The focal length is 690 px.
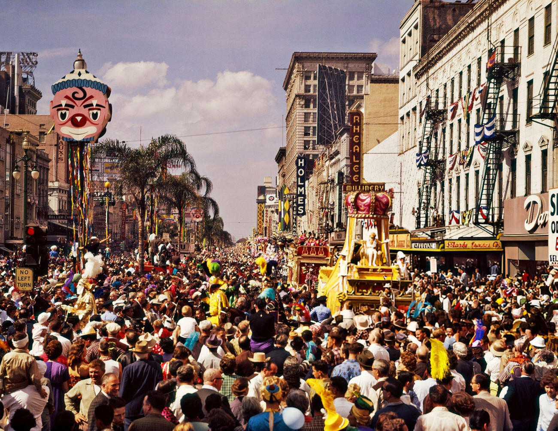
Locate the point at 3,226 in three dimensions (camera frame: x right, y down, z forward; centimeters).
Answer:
(-2649, 105, 6669)

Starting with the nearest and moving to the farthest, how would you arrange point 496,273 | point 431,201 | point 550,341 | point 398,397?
point 398,397 < point 550,341 < point 496,273 < point 431,201

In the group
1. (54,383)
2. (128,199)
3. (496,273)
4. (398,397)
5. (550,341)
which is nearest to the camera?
(398,397)

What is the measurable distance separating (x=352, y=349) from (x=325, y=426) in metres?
2.37

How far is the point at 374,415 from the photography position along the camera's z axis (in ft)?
22.2

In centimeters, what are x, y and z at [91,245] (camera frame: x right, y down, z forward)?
(-608, 97, 2250)

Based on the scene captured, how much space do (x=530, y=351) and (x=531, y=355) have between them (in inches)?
8.0

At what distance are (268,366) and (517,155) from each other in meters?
27.5

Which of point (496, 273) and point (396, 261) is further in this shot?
point (496, 273)

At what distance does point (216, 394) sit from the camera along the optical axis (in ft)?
21.1

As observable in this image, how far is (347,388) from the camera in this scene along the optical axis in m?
7.03

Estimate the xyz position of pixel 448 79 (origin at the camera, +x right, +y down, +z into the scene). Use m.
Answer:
(10.67, -8.56, 43.56)

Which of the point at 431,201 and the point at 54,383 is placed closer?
the point at 54,383

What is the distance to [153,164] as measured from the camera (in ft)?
125

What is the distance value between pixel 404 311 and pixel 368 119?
50.2m

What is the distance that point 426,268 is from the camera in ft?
143

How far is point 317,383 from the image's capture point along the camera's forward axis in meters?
7.41

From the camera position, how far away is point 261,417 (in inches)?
239

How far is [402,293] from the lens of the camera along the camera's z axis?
66.6 ft

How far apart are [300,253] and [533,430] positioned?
2793 centimetres

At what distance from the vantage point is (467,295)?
2138 centimetres

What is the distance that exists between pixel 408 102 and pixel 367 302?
119ft

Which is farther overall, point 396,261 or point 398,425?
point 396,261
